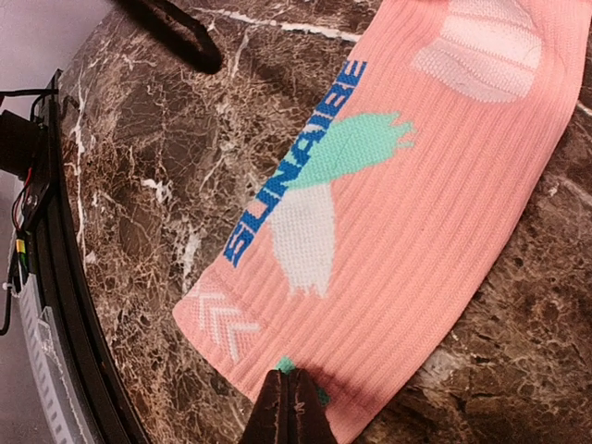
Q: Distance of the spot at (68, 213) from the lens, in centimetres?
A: 20.9
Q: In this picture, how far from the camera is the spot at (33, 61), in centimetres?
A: 35.3
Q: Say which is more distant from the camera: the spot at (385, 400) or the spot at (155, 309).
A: spot at (155, 309)
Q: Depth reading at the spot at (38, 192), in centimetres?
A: 23.8
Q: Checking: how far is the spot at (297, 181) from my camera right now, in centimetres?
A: 11.7
